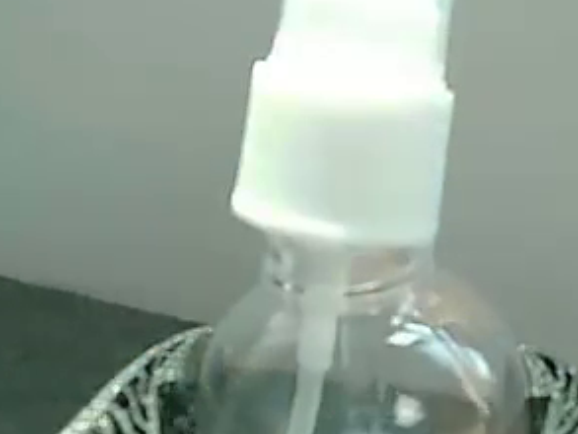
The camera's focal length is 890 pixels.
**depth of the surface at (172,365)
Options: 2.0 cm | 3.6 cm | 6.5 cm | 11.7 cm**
11.7 cm

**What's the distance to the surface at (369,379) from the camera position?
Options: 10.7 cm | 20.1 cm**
10.7 cm

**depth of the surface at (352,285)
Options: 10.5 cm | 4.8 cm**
10.5 cm

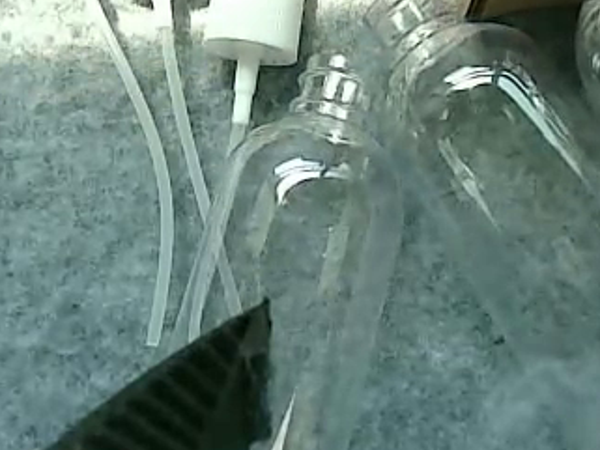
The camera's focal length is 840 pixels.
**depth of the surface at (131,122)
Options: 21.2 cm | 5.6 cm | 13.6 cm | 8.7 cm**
21.2 cm

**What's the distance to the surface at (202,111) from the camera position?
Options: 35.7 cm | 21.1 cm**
21.1 cm

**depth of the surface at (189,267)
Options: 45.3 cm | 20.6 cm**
20.6 cm

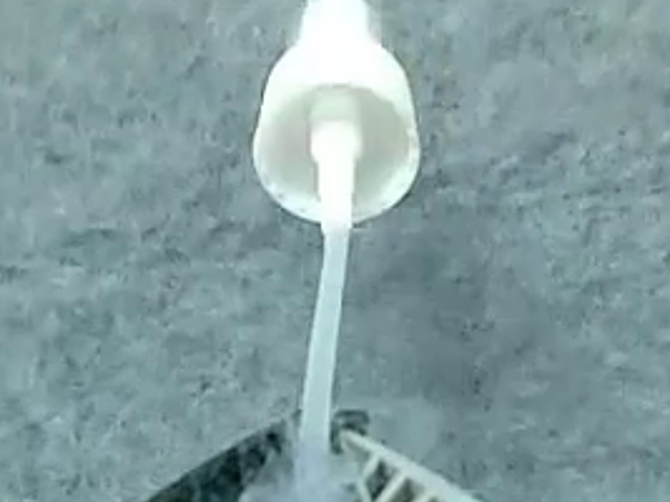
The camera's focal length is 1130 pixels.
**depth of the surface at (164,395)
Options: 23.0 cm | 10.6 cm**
23.0 cm

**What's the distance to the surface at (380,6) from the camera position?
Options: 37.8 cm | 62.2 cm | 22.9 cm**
22.9 cm

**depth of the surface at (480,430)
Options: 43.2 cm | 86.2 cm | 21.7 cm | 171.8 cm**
21.7 cm

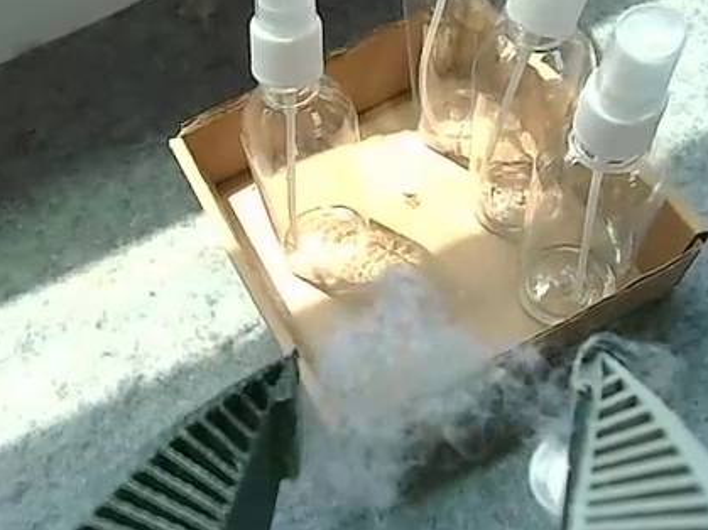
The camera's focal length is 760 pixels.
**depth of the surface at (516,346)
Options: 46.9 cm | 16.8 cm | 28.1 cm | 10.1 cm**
28.1 cm

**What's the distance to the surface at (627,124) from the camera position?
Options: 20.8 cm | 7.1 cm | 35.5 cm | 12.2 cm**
20.8 cm

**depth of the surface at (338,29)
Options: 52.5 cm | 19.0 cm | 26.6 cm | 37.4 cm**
37.4 cm

